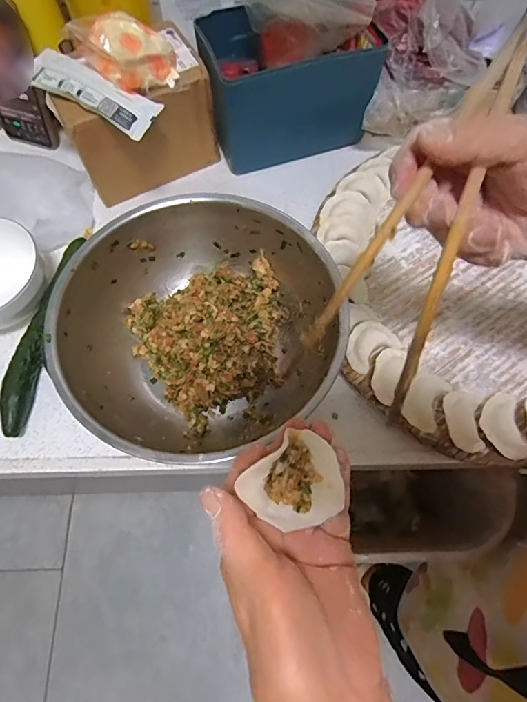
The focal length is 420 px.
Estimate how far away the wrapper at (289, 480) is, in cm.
23.8
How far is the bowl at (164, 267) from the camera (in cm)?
42.7
